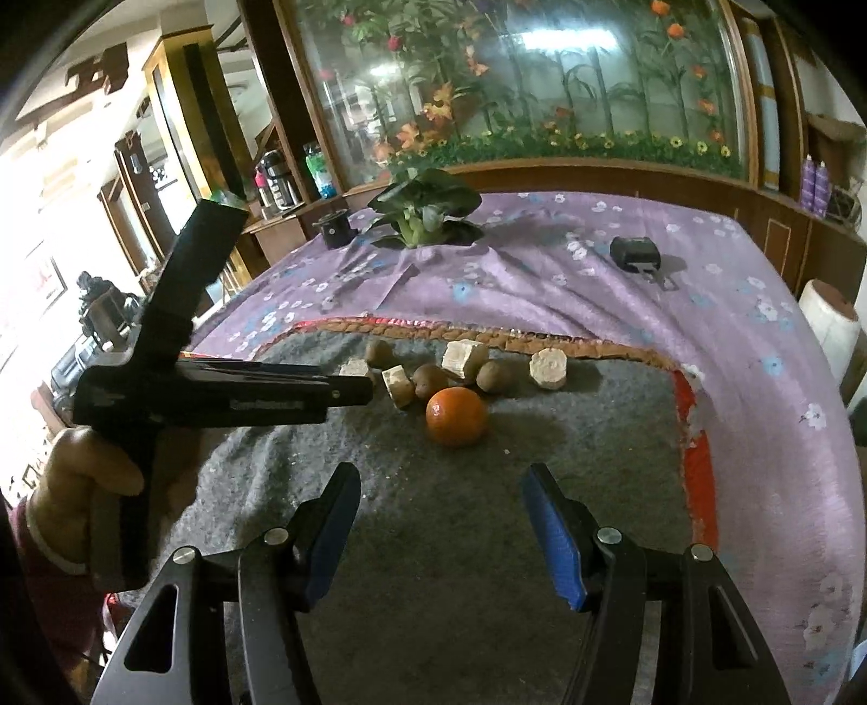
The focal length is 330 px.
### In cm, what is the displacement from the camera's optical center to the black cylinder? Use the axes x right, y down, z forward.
(-18.7, -29.1, 55.2)

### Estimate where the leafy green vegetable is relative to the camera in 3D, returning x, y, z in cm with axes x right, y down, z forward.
(-1.8, -22.2, 38.0)

